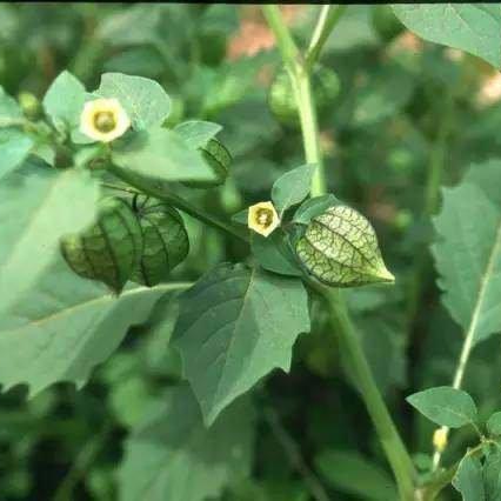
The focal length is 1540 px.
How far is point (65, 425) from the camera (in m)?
0.64
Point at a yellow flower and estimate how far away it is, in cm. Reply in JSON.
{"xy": [104, 120], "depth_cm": 37.2}
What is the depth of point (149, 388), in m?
0.62
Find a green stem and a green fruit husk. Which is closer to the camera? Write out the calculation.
Green stem: at (334, 298), depth ≈ 44.2 cm
Green fruit husk: at (106, 245), depth ≈ 38.2 cm
Comparison: 38.2 < 44.2
Answer: green fruit husk
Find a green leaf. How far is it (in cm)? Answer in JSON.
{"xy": [489, 246], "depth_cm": 52.5}
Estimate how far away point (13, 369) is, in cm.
46.7
